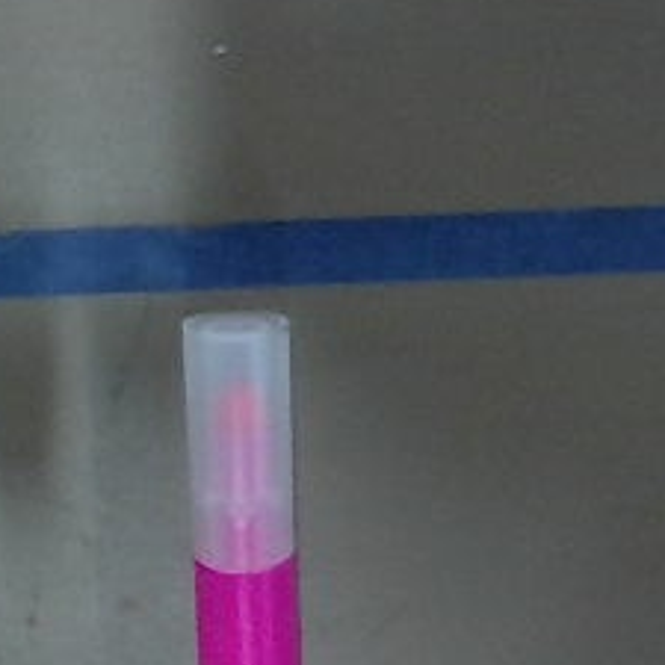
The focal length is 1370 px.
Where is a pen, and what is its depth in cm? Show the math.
Pixel: (232, 359)
Edge pixels: (199, 657), (299, 652)
Span in pixels = √((299 - 199)² + (657 - 652)²) = 100 px
Real span ≈ 1.5 cm
Depth = focal length · real span / span in pixels = 1370 · 1.5 / 100 = 20.6 cm
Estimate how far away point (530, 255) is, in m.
0.201
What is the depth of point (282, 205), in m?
0.200
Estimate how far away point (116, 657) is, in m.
0.214
